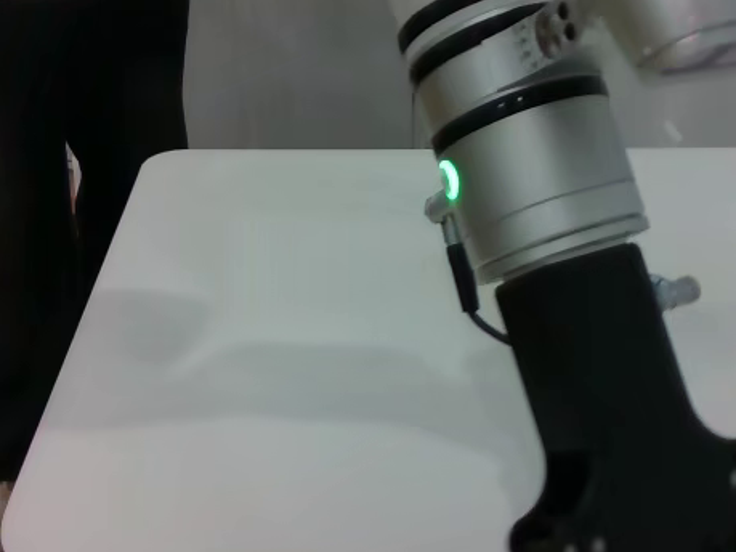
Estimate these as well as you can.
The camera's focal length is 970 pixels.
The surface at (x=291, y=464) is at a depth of 0.43m.
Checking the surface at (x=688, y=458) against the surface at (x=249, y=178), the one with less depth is the surface at (x=688, y=458).
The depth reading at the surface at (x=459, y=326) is 0.53m.
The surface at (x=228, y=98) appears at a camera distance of 1.63m.
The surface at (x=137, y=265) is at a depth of 0.58m.
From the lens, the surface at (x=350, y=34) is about 1.64m away.
